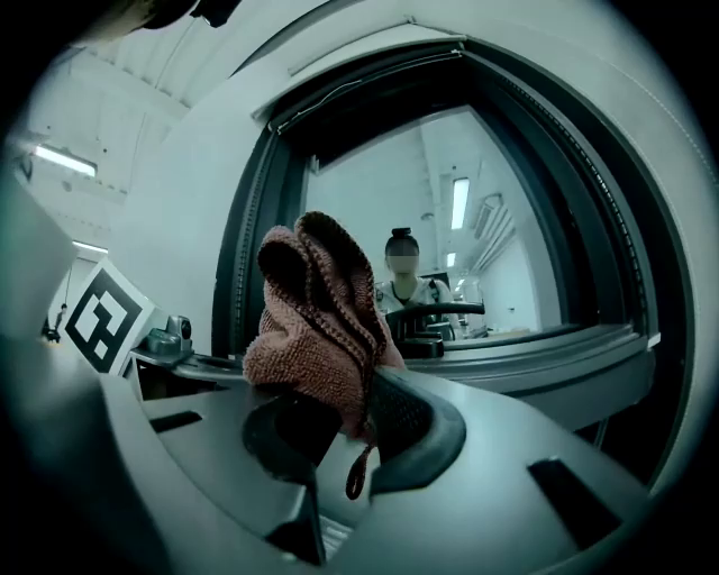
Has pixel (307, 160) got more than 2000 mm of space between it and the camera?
nope
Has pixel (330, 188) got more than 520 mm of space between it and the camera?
yep
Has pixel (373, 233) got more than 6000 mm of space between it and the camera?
nope
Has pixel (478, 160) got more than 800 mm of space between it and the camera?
yep
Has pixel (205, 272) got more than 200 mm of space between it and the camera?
yep
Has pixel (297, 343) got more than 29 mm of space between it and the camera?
yep
